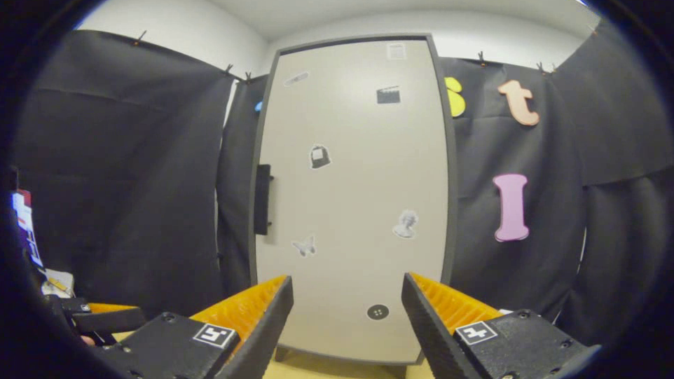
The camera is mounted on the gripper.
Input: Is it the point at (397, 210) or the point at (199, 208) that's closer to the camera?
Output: point at (397, 210)
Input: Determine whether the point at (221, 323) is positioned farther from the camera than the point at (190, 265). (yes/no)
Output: no
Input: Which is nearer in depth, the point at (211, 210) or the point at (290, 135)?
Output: point at (290, 135)
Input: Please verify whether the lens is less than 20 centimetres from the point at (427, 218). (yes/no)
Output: no
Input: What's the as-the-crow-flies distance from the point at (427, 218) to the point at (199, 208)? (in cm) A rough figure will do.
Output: 115
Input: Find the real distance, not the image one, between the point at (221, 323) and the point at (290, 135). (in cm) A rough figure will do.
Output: 41
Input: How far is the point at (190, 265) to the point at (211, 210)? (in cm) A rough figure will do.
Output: 38
